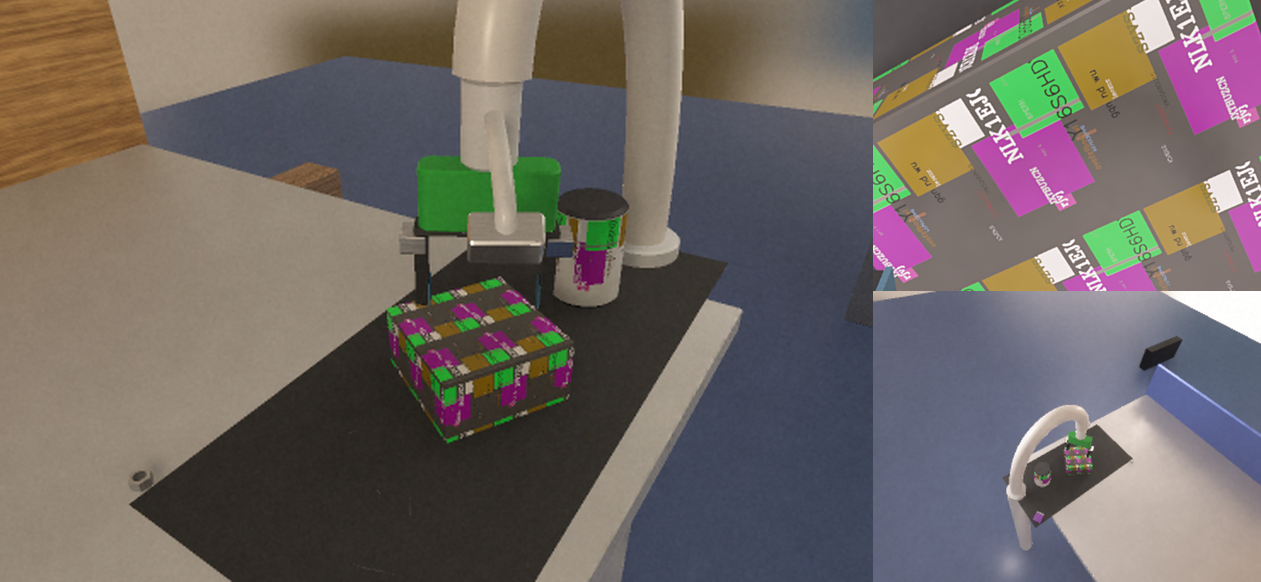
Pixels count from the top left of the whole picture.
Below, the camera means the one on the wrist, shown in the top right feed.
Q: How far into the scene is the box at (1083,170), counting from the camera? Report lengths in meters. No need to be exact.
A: 0.14 m.
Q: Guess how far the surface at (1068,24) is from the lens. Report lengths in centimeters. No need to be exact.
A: 12 cm.
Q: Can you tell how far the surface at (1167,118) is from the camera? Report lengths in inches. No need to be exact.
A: 5 in.
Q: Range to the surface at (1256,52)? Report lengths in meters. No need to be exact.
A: 0.13 m.
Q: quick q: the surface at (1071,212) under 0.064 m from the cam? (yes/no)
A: No.
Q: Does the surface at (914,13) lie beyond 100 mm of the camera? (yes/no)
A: Yes.
